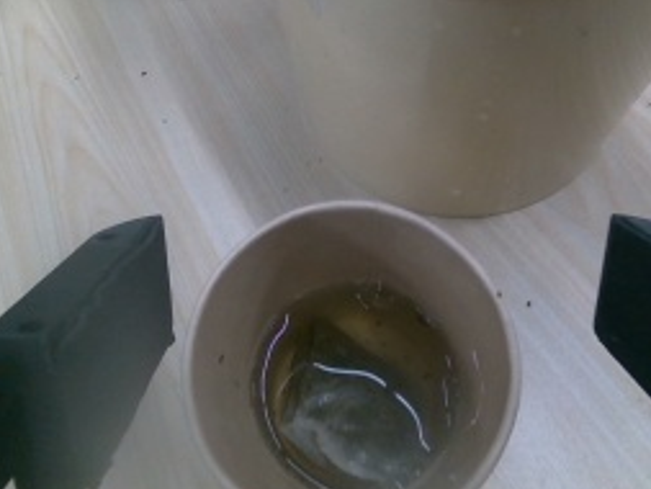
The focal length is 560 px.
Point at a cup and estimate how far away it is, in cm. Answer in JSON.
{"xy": [335, 243], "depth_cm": 15.2}
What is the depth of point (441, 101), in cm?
14.9
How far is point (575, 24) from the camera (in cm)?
11.9
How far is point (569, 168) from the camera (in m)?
0.209
